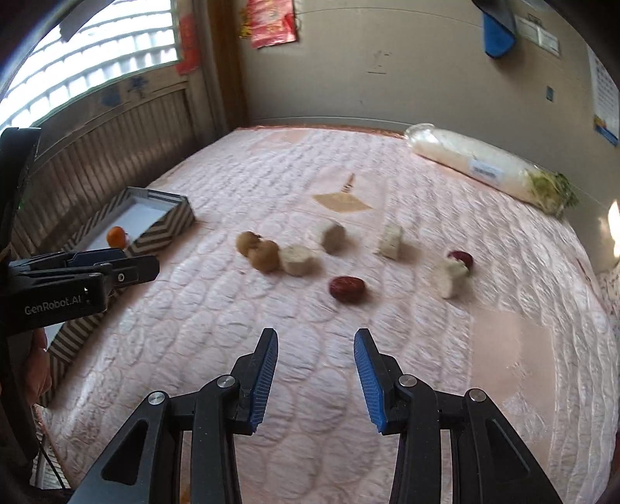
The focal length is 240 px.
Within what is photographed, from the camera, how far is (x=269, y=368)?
0.094 metres

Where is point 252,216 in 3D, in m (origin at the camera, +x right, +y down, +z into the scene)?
(-0.070, -0.070, 0.270)

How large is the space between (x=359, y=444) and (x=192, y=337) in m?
0.145

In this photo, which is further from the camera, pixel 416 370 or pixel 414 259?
pixel 414 259

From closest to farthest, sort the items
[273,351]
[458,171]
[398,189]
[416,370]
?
[273,351], [416,370], [398,189], [458,171]

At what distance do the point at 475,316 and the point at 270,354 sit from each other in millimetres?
164

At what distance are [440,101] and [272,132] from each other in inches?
19.56

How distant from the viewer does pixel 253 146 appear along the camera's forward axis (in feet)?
1.503

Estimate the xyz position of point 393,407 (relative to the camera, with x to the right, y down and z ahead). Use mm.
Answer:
(27, 44, 67)

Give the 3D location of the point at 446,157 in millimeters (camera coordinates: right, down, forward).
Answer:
(227, -199, 320)

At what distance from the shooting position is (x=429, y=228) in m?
0.237

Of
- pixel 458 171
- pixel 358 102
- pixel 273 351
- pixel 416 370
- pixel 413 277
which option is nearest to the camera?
pixel 273 351

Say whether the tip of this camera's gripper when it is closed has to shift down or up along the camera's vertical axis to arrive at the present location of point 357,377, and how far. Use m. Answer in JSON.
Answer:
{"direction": "down", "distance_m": 0.029}

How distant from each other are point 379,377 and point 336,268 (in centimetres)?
13.6

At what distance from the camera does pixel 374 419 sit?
0.070 metres

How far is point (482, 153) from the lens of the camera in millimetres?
271

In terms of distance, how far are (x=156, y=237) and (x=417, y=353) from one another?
282 mm

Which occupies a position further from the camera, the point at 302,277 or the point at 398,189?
the point at 398,189

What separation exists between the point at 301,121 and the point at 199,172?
0.476 metres

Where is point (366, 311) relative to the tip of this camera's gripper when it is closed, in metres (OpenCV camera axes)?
(0.041, -0.009, 0.048)

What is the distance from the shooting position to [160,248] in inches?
9.42

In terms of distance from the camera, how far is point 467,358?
0.140 metres

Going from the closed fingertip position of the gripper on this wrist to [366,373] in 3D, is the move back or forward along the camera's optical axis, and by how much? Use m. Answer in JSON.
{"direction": "back", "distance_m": 0.037}

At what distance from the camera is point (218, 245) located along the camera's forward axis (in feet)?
0.788

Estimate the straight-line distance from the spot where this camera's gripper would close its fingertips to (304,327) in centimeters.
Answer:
4.3

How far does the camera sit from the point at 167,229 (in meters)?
0.240

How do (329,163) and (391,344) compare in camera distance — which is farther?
(329,163)
